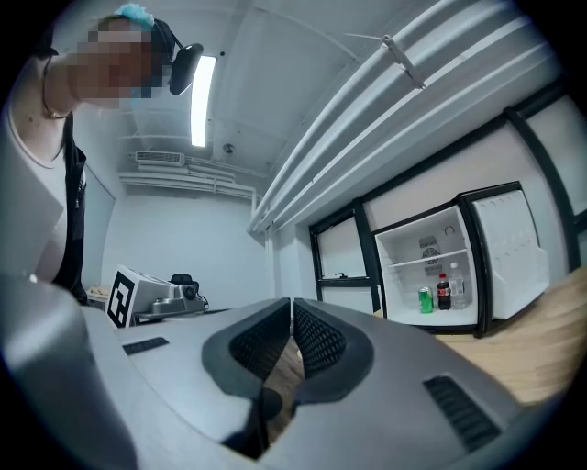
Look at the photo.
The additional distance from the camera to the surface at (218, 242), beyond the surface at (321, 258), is 31 cm.
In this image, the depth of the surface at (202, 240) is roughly 216 cm.
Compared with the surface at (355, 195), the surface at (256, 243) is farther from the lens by 127 cm.
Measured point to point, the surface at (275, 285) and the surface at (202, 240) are 150 cm apart.
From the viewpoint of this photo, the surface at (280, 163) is 250 cm away.
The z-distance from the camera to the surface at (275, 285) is 223 cm.
